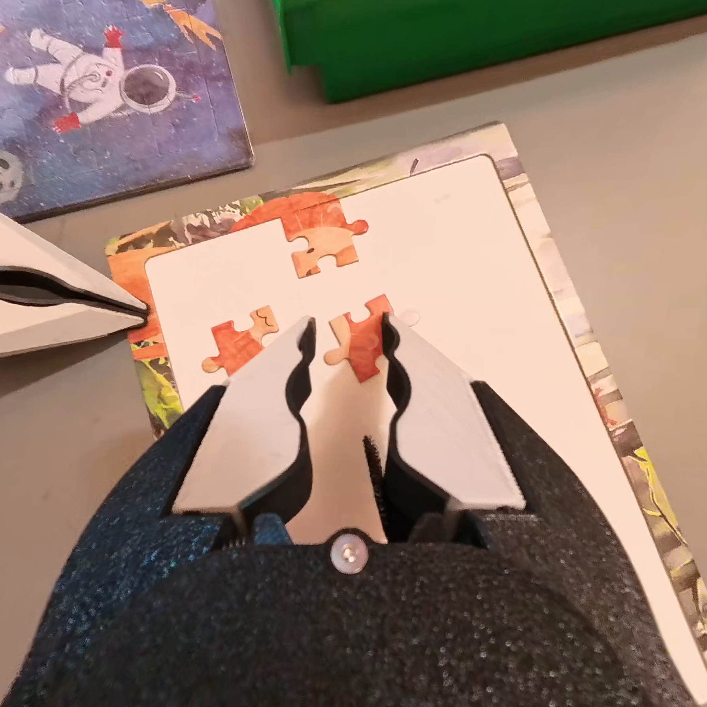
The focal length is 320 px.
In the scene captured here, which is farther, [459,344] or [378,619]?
[459,344]

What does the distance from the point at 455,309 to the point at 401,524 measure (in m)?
0.105

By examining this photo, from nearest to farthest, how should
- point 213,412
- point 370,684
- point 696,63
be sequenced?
point 370,684 < point 213,412 < point 696,63

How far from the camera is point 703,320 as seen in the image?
6.28 inches

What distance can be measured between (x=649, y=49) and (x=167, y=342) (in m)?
0.305

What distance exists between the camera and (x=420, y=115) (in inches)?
6.72

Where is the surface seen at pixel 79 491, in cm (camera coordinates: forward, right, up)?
(14.6, -12.5, -6.3)

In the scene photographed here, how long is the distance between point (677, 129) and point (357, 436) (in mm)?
237

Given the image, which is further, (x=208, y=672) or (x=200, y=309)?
(x=200, y=309)

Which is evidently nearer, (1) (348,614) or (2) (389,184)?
(1) (348,614)

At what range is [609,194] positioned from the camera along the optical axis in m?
0.167

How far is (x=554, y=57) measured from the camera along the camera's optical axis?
17.5 cm

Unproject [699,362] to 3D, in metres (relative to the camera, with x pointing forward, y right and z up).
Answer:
(0.157, 0.171, -0.005)

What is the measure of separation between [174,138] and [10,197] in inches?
3.33

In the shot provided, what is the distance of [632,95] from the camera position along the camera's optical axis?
0.173m

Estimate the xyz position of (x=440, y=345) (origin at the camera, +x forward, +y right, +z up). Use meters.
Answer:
(0.157, 0.043, 0.004)

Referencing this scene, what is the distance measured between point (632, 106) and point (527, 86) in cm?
5.8

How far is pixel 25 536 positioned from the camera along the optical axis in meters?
0.143

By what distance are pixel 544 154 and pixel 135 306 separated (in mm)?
220

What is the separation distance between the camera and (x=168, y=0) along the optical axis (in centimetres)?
17.1

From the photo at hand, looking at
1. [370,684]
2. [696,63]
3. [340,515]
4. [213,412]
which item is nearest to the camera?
[370,684]

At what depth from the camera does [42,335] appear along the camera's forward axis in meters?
0.121

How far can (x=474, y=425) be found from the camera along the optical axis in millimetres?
80
